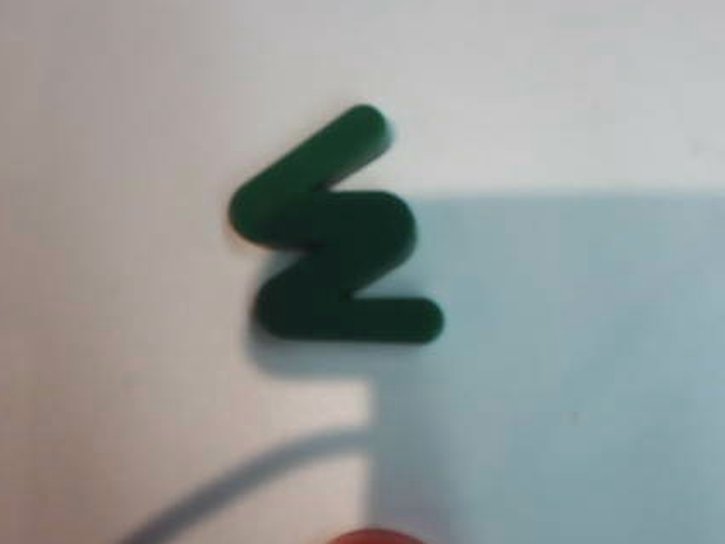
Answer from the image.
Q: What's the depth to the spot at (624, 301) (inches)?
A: Looks like 4.0in.
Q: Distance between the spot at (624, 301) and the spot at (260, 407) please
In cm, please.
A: Approximately 5.2cm.
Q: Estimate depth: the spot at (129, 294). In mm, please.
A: Somewhere near 112mm.
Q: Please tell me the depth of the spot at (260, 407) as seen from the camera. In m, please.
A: Estimated at 0.108m.
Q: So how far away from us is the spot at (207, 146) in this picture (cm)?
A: About 11.3cm.
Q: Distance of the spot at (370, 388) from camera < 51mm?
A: No
